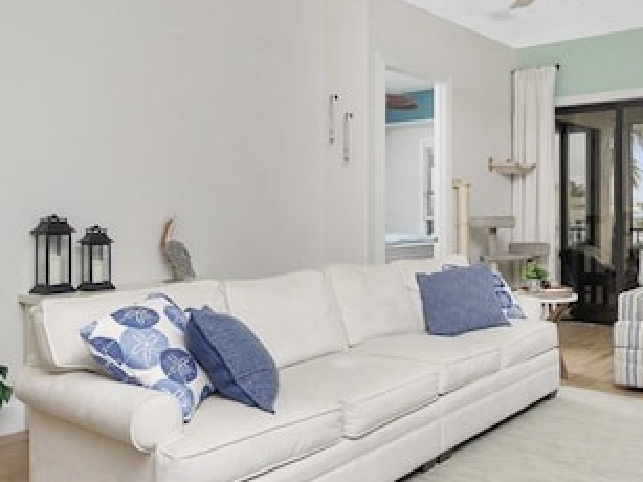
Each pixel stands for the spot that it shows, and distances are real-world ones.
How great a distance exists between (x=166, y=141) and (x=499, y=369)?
2.47 metres

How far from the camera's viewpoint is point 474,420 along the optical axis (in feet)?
10.5

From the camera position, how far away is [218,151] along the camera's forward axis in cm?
458

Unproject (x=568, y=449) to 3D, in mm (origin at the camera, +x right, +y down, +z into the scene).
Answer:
(1216, 1023, 3127)

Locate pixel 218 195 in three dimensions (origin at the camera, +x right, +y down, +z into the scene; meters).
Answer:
(-0.66, -0.31, 4.58)

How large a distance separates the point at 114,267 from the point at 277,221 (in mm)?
1270

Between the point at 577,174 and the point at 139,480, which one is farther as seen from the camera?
the point at 577,174

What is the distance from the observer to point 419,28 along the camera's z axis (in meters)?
5.39

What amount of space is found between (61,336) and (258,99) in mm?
2676

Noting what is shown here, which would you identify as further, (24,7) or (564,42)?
(564,42)

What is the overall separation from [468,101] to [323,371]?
151 inches

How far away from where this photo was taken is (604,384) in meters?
4.25

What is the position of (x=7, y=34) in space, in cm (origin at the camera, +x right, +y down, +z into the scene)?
(-160, -108, 367)

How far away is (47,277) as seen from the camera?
3.84 meters

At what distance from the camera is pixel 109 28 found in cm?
403

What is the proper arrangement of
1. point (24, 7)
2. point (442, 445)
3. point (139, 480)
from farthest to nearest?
1. point (24, 7)
2. point (442, 445)
3. point (139, 480)

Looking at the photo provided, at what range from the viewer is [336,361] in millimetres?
3118

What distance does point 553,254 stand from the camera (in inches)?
251

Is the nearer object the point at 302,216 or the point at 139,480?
the point at 139,480

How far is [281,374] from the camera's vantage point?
117 inches

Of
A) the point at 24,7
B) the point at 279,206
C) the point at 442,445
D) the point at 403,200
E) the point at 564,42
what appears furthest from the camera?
the point at 403,200

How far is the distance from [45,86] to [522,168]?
4255 millimetres

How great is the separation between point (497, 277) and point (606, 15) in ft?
10.7
